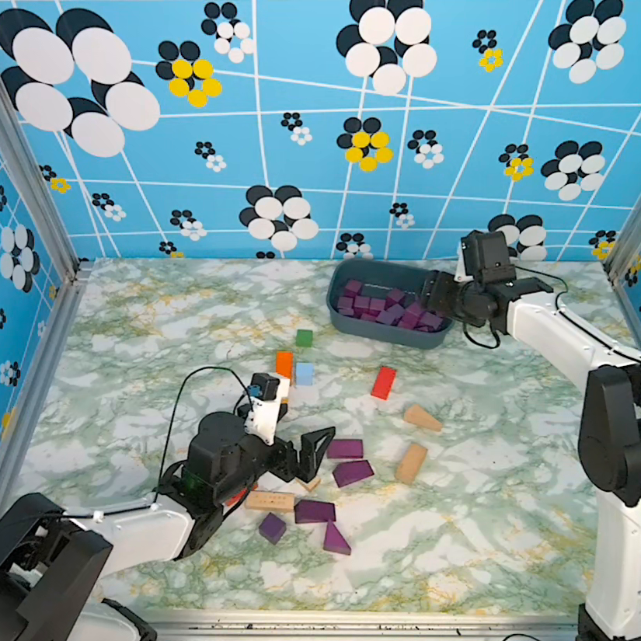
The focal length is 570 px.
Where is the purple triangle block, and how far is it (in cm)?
(335, 541), 84.5 cm
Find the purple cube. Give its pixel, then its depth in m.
(273, 528), 0.863 m
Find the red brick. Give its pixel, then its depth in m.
(384, 376), 1.058 m
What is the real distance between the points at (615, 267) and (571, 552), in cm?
65.6
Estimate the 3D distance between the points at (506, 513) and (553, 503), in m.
0.081
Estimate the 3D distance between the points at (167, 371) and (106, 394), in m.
0.113
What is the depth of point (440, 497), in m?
0.909
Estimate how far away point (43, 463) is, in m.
0.953
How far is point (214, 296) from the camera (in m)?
1.183
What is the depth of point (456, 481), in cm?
92.6
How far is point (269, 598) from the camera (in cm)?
81.7
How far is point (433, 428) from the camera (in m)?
0.981
